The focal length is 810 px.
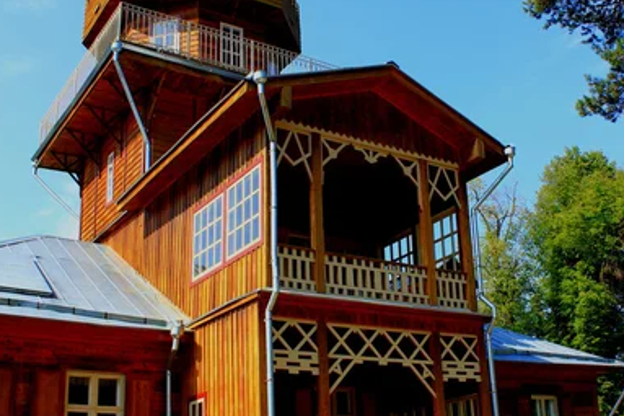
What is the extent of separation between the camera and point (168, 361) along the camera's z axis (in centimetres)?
1269

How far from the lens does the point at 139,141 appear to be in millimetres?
17551

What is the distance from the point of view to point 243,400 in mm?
10843

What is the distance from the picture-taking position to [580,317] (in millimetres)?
31182

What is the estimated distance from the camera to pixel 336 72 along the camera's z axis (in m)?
12.1

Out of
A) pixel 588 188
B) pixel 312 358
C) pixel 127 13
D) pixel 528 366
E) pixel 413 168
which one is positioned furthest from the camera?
pixel 588 188

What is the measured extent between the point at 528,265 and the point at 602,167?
225 inches

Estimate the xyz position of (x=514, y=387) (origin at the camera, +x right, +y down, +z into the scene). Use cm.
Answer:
(395, 350, 1559)

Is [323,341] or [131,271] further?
[131,271]

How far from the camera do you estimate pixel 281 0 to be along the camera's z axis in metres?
19.9

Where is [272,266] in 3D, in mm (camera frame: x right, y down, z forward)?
(-524, 793, 11005)

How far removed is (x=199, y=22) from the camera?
746 inches

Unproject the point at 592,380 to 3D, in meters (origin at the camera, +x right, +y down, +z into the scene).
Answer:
(5.88, 3.62, 16.64)

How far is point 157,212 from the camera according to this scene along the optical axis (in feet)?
50.7

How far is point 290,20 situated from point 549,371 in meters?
10.5

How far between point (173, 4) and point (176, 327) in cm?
956

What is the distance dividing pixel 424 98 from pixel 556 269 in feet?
74.0

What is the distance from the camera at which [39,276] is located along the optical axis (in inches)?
522

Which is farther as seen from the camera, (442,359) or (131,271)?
(131,271)

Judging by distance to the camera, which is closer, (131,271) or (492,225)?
(131,271)

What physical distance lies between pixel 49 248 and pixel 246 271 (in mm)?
5724

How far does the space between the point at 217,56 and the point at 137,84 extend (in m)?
2.06

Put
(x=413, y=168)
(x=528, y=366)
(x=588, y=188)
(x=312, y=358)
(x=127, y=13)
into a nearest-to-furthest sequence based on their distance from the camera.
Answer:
1. (x=312, y=358)
2. (x=413, y=168)
3. (x=528, y=366)
4. (x=127, y=13)
5. (x=588, y=188)
